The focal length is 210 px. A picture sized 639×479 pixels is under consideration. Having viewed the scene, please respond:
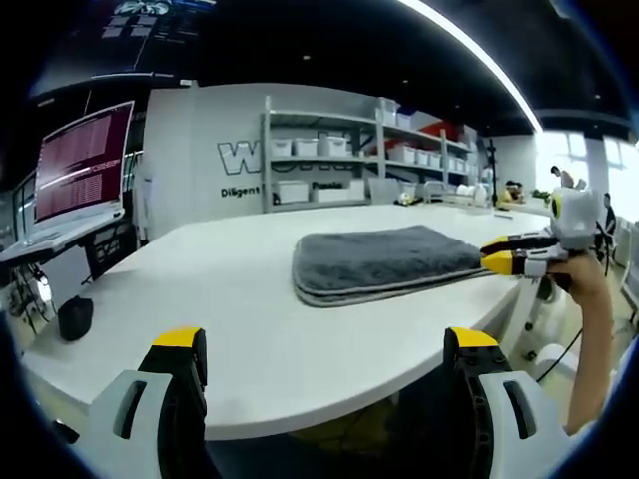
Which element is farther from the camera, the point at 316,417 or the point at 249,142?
the point at 249,142

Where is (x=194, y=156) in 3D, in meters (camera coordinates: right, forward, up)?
(-1.726, 2.289, 1.102)

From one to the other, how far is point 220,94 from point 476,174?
517.5 cm

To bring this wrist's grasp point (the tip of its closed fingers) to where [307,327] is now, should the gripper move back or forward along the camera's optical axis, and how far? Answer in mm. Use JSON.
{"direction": "forward", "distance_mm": 67}

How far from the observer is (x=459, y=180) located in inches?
149.11

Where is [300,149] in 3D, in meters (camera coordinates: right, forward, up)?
(-0.286, 2.400, 1.086)

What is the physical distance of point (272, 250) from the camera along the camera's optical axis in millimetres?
455

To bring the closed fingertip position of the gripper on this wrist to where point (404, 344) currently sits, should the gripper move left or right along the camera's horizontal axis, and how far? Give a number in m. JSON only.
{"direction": "right", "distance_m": 0.072}

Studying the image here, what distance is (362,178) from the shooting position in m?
3.27

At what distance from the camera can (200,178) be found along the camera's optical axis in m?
2.40

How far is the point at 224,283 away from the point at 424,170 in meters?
4.02

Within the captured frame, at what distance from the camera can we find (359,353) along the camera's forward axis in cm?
15.3

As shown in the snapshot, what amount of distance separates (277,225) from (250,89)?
279.4 cm

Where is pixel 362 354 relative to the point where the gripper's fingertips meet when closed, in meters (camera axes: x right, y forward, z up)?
(0.034, 0.027, -0.043)

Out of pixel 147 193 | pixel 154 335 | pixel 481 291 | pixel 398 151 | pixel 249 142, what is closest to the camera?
pixel 154 335

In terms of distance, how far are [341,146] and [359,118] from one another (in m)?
0.54

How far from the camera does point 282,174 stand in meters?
2.83

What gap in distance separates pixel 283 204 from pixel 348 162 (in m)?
1.34

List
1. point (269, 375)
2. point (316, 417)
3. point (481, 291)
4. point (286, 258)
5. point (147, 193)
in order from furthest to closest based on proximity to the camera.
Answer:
point (147, 193)
point (286, 258)
point (481, 291)
point (269, 375)
point (316, 417)

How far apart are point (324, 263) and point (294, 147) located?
246.2cm

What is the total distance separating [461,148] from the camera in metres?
3.39

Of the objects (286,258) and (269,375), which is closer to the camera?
(269,375)

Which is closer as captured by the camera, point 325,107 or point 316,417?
point 316,417

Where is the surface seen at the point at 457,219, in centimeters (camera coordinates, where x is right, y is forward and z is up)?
(58.8, 79.4, 8.7)

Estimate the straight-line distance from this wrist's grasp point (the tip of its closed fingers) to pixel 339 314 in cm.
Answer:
9.4

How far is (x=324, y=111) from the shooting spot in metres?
2.89

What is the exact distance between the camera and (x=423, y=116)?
12.142 feet
